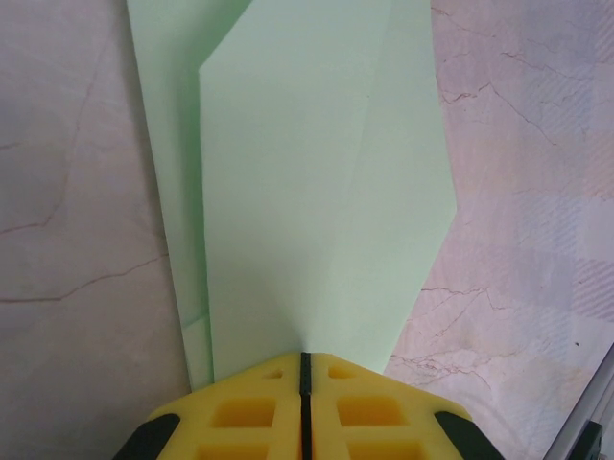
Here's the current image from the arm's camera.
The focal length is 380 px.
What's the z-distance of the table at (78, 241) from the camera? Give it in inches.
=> Approximately 2.4 inches.
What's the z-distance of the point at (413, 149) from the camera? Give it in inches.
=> Approximately 4.6 inches.
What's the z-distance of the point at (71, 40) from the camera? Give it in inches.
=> Approximately 2.2 inches.
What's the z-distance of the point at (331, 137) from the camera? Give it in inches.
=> Approximately 3.6 inches.
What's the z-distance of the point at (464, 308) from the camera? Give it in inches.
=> Approximately 6.1 inches.
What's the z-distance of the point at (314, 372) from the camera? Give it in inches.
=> Approximately 3.0 inches.
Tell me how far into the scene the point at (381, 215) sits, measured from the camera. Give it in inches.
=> Approximately 4.3 inches.
